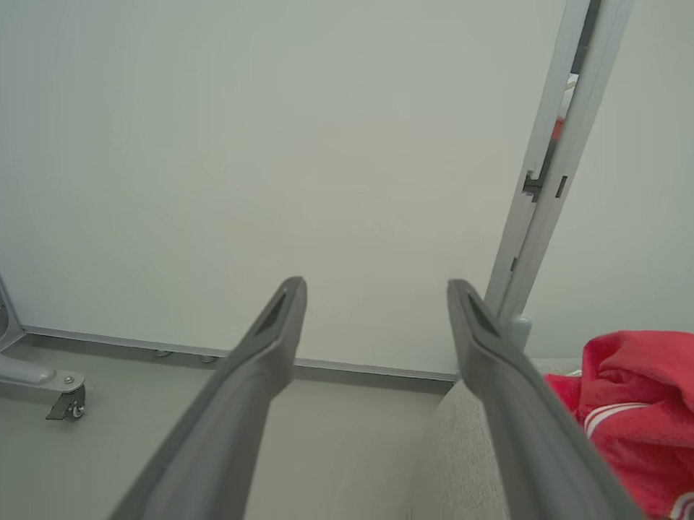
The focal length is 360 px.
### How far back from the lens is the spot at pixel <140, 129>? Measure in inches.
23 in.

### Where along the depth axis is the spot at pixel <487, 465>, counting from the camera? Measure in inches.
11 in.

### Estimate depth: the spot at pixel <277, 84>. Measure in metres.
0.54 m.

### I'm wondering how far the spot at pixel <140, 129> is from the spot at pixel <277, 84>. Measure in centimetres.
22 cm.

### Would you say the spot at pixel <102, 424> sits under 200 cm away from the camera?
Yes.

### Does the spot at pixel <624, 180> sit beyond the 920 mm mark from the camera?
No.

